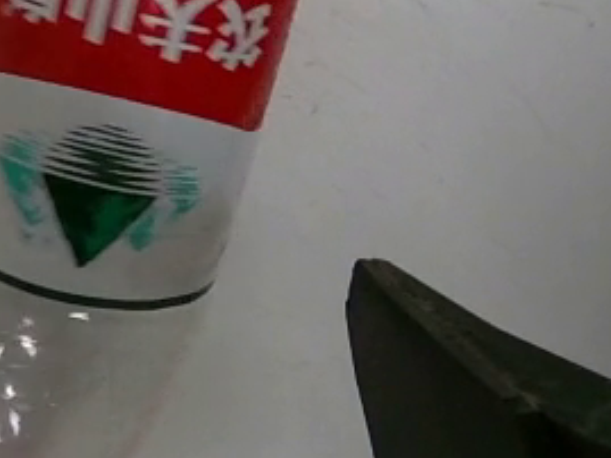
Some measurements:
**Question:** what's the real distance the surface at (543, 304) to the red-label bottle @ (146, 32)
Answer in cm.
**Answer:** roughly 16.0 centimeters

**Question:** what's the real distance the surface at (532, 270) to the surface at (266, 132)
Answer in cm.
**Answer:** roughly 8.8 centimeters

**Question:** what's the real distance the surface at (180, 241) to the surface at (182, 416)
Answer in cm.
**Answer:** roughly 9.3 centimeters

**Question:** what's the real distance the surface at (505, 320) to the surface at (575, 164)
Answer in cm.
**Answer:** roughly 4.8 centimeters

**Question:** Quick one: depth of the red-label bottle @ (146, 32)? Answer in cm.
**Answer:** roughly 15.3 centimeters

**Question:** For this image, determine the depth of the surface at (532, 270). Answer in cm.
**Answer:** roughly 26.5 centimeters

